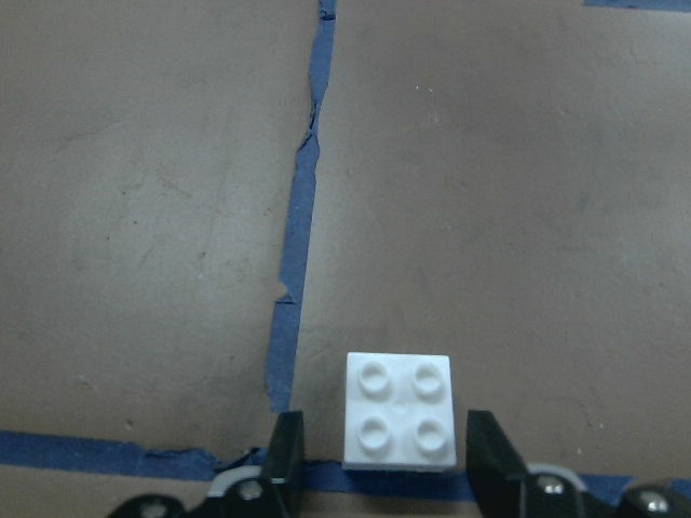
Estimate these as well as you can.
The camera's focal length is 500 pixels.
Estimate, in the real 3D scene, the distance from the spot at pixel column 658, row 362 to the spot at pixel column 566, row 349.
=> 1.3in
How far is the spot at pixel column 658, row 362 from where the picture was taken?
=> 6.9in
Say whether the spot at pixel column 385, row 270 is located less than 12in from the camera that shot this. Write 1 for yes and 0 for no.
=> 1
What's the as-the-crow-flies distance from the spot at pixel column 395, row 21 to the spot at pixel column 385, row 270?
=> 5.5in
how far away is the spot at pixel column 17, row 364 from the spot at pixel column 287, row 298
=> 3.7in
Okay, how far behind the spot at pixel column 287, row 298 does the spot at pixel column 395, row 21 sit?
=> 2.8in
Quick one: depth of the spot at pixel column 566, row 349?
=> 7.0in
